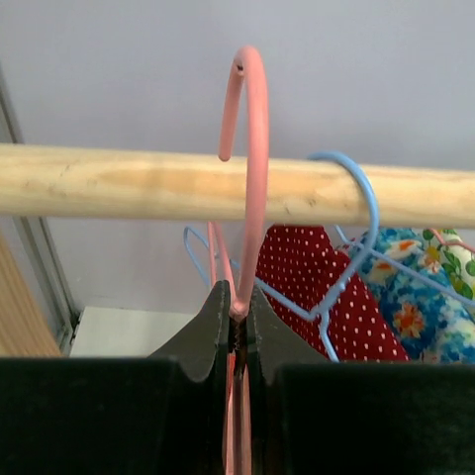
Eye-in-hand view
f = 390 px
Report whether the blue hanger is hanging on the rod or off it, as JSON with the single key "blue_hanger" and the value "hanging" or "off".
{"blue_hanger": "hanging"}

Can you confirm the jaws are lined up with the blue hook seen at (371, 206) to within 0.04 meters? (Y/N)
N.

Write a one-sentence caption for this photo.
A robot gripper holds a pink hanger at a horizontal rod, with a blue hanger and patterned fabrics nearby.

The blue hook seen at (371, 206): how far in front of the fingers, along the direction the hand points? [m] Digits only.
0.027

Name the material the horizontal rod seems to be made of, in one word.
Wood

